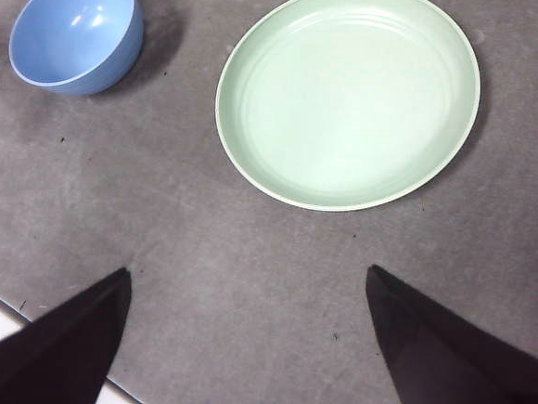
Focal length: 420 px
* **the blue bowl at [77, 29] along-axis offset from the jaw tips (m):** 0.371
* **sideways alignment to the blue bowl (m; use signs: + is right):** -0.182
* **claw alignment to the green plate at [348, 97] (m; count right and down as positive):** 0.083, -0.010
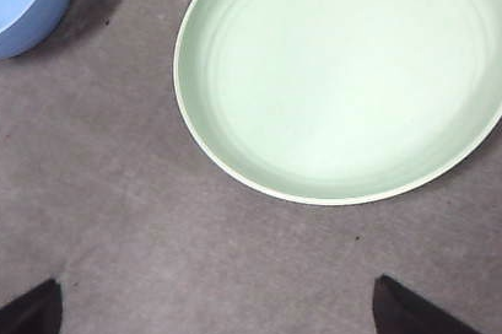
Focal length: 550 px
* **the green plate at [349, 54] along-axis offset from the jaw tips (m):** 0.246
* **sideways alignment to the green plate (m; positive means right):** 0.083
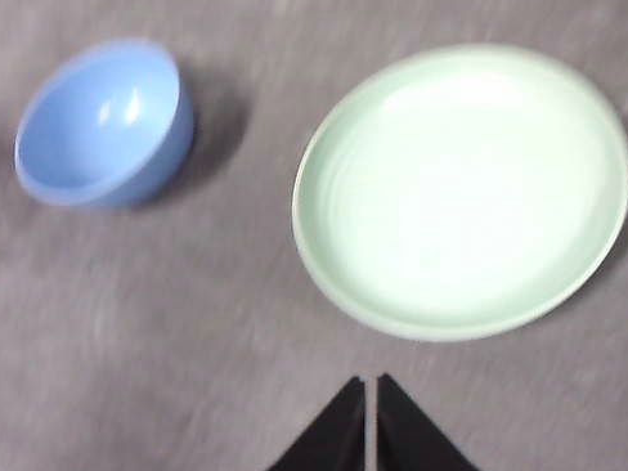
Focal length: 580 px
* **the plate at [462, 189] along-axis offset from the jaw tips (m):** 0.257
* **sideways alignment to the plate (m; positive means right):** 0.060
